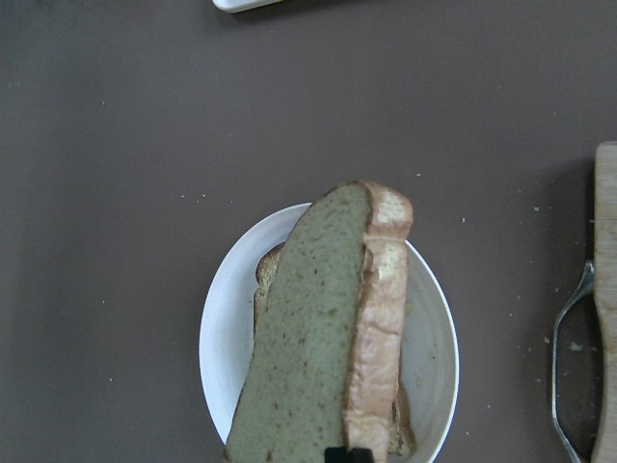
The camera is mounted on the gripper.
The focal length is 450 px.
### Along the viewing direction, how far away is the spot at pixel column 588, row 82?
It's roughly 253 millimetres from the lens.

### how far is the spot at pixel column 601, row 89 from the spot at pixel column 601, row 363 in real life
Roughly 150 millimetres in a straight line.

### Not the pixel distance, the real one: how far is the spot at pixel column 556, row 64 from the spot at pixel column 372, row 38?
My estimate is 131 millimetres.

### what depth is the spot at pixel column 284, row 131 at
It's 369 millimetres away.

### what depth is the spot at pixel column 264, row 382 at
Its depth is about 196 millimetres.

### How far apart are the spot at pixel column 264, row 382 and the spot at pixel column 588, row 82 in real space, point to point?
It comes to 241 millimetres.

